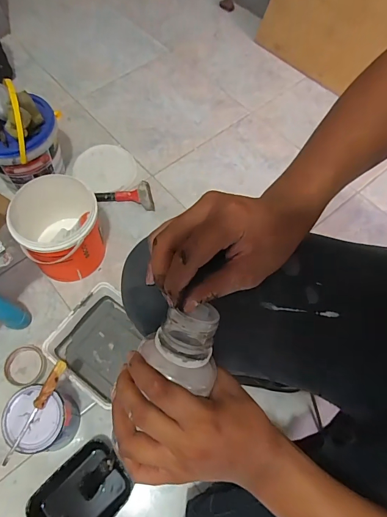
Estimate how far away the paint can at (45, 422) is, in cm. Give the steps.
Opposite edges: (1, 419), (80, 419)
Actual span across the view ≈ 14.9 cm
Apparent span = 80 - 1 = 79 px
Focal length ≈ 350 px
Distance = focal length · actual span / apparent span = 350 · 14.9 / 79 = 66.0 cm
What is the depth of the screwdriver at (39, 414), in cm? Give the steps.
Opposite edges: (63, 360), (2, 465)
Actual span across the view ≈ 20.8 cm
Apparent span = √((63 - 2)² + (465 - 360)²) = 121 px
Distance = focal length · actual span / apparent span = 350 · 20.8 / 121 = 60.2 cm
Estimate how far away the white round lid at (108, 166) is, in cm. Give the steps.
Opposite edges: (72, 168), (138, 168)
Actual span across the view ≈ 18.7 cm
Apparent span = 138 - 72 = 66 px
Distance = focal length · actual span / apparent span = 350 · 18.7 / 66 = 99.2 cm
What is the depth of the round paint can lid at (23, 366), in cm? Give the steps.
Opposite edges: (3, 366), (47, 367)
Actual span across the view ≈ 9.5 cm
Apparent span = √((47 - 3)² + (367 - 366)²) = 44 px
Distance = focal length · actual span / apparent span = 350 · 9.5 / 44 = 75.6 cm
